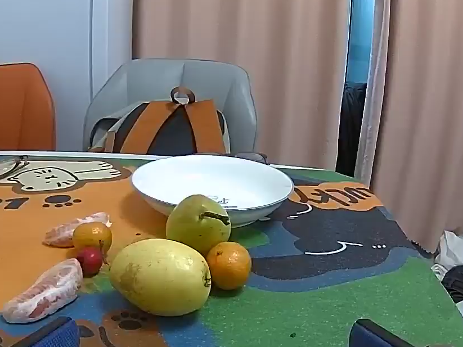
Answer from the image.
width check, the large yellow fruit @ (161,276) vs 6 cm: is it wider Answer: yep
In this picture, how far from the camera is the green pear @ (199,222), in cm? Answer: ~36.4 cm
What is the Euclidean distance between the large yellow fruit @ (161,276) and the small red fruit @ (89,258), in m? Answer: ~0.105 m
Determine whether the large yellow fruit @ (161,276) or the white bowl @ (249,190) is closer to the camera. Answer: the large yellow fruit
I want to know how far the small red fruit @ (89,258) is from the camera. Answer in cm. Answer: ~37.5 cm
